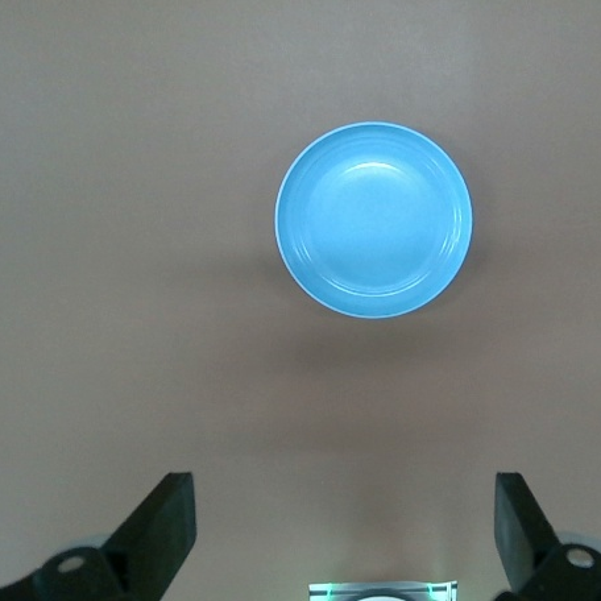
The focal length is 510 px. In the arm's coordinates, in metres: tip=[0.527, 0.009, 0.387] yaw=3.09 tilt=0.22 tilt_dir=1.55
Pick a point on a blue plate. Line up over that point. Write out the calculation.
Blue plate: pixel (372, 211)
Spot straight below the gripper: (364, 239)
Gap right in the picture ≈ 0.009 m
Gap up in the picture ≈ 0.028 m
Picture right, in the arm's axes = (cos(yaw), sin(yaw)) = (cos(3.09), sin(3.09)) = (-0.999, 0.052)
Picture up, in the arm's axes = (-sin(yaw), cos(yaw)) = (-0.052, -0.999)
Move = gap right × picture right + gap up × picture up = 0.009 × (-0.999, 0.052) + 0.028 × (-0.052, -0.999) = (-0.010, -0.028) m
Goal = tip + move = (0.527, 0.009) + (-0.010, -0.028) = (0.517, -0.019) m
Length of the move = √((-0.010)² + (-0.028)²) = 0.030 m
Lined up already (within 0.02 m)? 0.030 ≥ 0.02, so no
